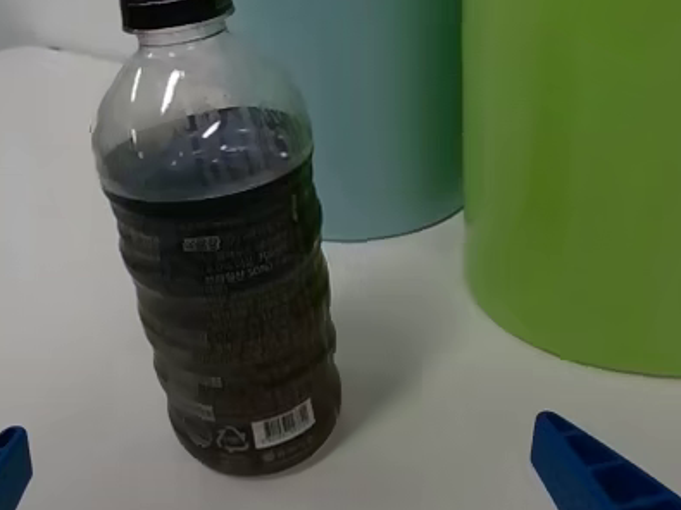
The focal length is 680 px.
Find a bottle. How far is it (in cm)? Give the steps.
Position in the image: (218, 217)
Endpoints: (114, 215), (316, 191)
Size in pixels = √((316 - 114)² + (215 - 191)²) = 203 px
Physical size ≈ 6.2 cm
Distance = focal length × physical size / size in pixels = 680 × 6.2 / 203 = 20.8 cm
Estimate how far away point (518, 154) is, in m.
0.262
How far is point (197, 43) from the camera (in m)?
0.188
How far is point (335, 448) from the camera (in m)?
0.261
